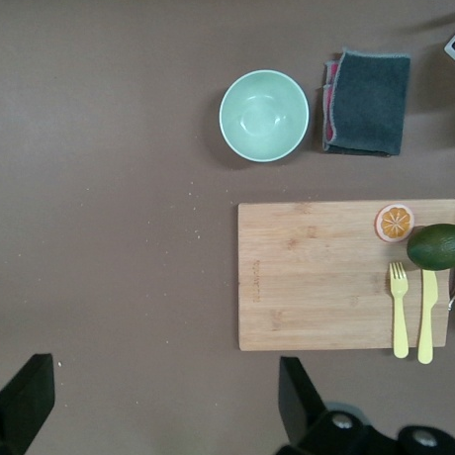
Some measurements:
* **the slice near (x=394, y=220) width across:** 2.2 inches
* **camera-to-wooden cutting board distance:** 23.3 inches
